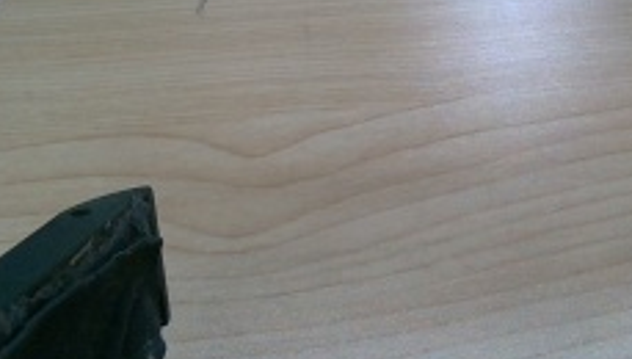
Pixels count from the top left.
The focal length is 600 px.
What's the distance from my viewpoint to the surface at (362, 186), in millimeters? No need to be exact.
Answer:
Around 146 mm
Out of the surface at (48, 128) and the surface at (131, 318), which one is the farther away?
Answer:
The surface at (48, 128)
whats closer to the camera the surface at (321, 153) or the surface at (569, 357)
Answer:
The surface at (569, 357)
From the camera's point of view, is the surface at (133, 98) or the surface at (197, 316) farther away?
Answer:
The surface at (133, 98)
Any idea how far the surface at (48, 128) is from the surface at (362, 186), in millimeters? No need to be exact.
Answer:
Around 89 mm
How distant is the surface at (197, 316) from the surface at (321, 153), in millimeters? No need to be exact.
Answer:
Around 51 mm
